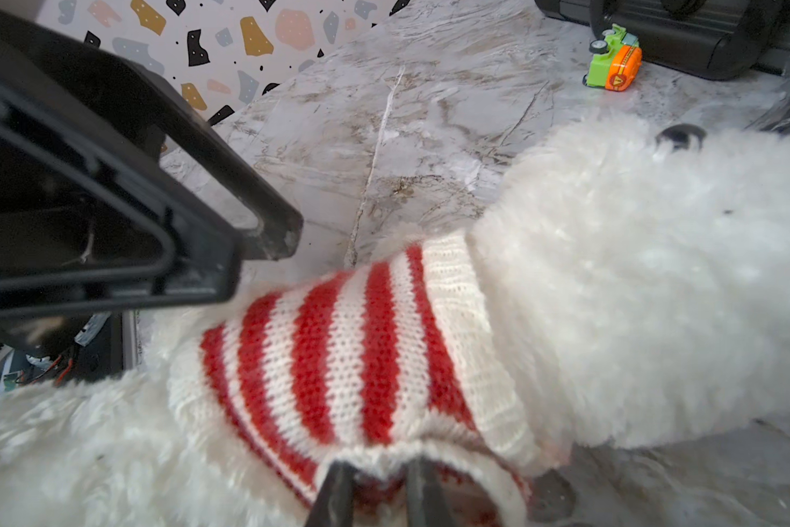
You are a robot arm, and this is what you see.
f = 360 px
Prompt: Does the knitted sweater at (354, 369) lie closer than 1 centimetre to the tips of the claw? Reply YES or NO.
Response: NO.

Prompt: so is the fluffy teddy bear at (662, 289) left of the tool tip or what
Reply YES or NO.
Response: NO.

Prompt: As viewed from the wrist camera, by how much is the fluffy teddy bear at (662, 289) above or below the gripper's line? Round it. Say it as you would aloud.
Response: Up: four centimetres.

Prompt: In the direction the fingers point, how far is the fluffy teddy bear at (662, 289) ahead of the jaws? Round it. Say it as you would aloud.
Response: Two centimetres.

